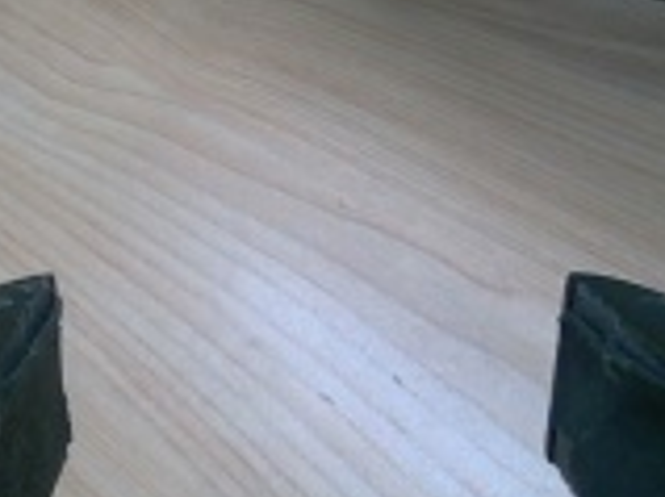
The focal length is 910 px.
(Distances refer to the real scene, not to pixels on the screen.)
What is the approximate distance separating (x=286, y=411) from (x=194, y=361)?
0.097ft

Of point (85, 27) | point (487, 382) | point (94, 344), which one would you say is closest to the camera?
point (487, 382)

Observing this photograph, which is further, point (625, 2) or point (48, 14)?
point (48, 14)

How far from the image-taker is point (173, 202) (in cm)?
26.3

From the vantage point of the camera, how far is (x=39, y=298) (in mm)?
91

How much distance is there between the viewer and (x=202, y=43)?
0.977ft

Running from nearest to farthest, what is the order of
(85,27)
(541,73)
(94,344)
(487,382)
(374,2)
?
1. (487,382)
2. (94,344)
3. (541,73)
4. (374,2)
5. (85,27)

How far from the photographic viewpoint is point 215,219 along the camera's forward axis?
0.841ft

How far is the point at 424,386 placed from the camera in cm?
21.6

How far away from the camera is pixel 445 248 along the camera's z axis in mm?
236

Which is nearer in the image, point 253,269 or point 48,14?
point 253,269

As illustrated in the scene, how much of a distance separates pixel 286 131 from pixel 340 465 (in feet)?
0.345

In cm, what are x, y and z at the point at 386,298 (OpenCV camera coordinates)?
(1.3, 1.3, 23.1)

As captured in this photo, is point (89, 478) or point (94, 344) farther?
point (94, 344)

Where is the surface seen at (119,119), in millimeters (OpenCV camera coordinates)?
(-69, -41, 287)

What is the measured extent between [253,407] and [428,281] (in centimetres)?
5.4

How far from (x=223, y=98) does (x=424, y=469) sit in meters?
0.135

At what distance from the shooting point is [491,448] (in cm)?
20.5

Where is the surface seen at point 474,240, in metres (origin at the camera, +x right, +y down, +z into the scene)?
(0.035, -0.002, 0.236)

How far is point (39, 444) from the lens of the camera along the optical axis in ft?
0.272

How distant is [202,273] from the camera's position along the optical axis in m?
0.247

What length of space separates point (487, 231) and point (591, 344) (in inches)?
5.70

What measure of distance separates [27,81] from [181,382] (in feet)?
0.452
